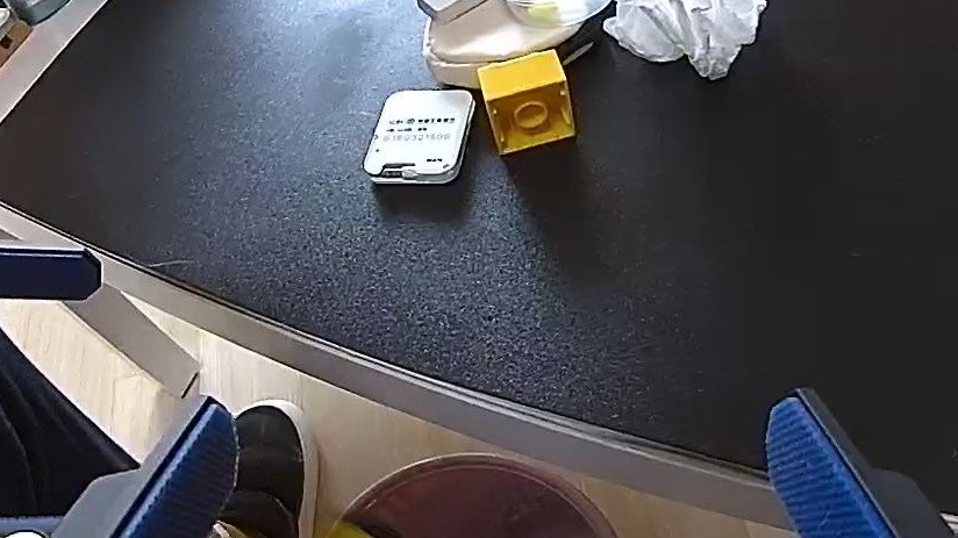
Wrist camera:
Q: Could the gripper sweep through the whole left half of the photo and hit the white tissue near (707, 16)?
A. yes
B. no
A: B
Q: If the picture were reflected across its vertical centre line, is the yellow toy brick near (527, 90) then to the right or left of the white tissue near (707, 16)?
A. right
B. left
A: A
